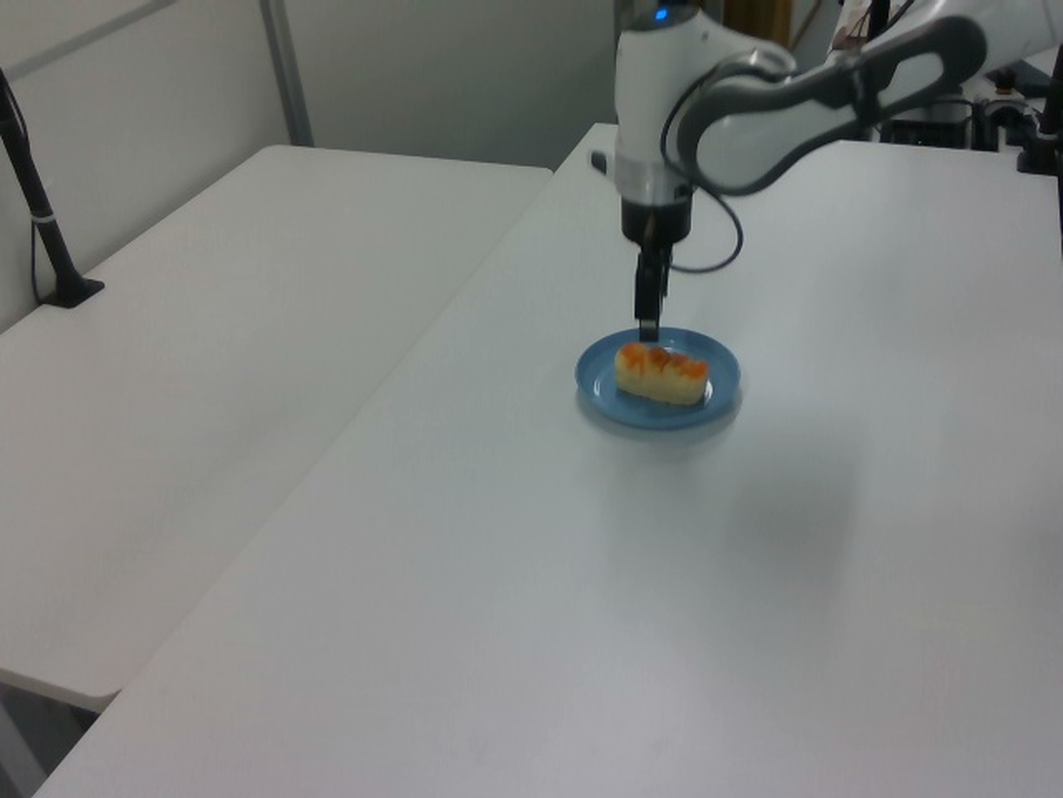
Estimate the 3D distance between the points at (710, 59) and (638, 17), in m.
0.078
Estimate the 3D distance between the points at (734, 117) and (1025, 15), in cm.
23.7
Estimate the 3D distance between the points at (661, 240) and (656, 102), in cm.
15.5
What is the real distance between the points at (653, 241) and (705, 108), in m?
0.203
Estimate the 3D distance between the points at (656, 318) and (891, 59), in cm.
35.8
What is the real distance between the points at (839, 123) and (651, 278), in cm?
26.4
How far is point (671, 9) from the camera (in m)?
0.952
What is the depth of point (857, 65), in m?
0.831
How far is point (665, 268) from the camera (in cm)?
109.7
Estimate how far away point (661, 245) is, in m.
1.066
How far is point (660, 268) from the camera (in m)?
1.080
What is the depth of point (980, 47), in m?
0.814
